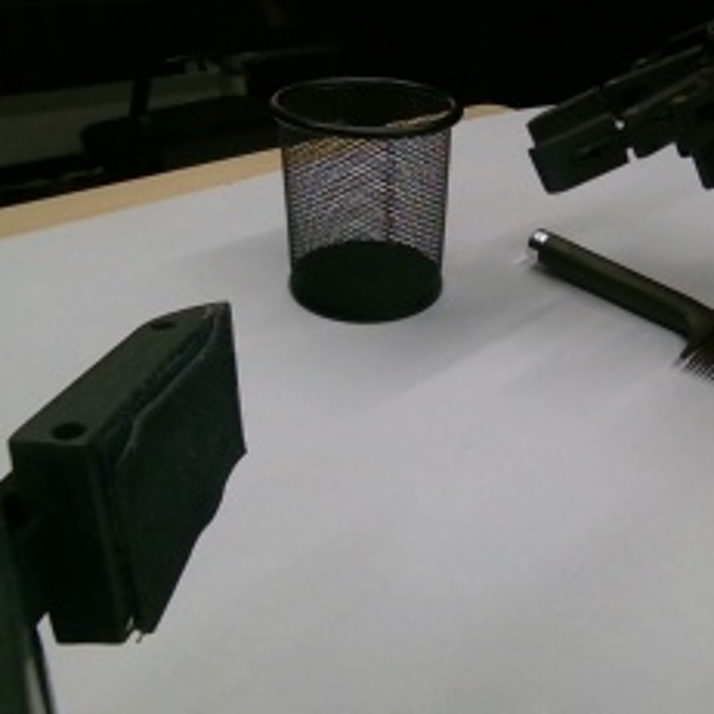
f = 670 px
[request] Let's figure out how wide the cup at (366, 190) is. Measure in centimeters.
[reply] Around 7.6 cm across.
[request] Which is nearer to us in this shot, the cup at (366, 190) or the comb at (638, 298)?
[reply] The cup, it seems.
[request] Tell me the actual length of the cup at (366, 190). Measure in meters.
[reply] I make the cup at (366, 190) about 0.127 m.
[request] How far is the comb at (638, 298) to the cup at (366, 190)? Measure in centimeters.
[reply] It comes to 15.4 cm.
